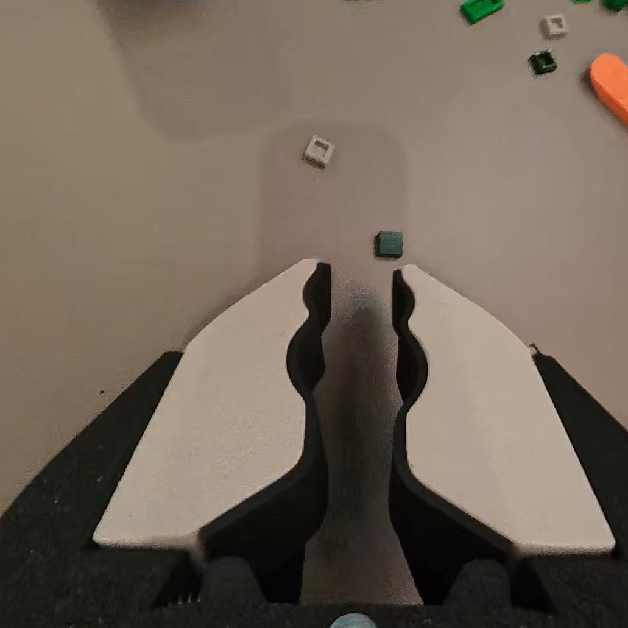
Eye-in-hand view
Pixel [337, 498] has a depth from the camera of 0.147 meters.
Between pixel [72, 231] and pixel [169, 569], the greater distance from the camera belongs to pixel [72, 231].
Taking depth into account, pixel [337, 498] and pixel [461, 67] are 0.157 meters apart.
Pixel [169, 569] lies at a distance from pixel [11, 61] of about 0.169 meters.
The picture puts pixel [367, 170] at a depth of 0.167 meters.
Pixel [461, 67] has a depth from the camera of 0.177 meters.
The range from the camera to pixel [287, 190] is 0.163 meters.
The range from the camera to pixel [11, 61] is 0.164 meters.
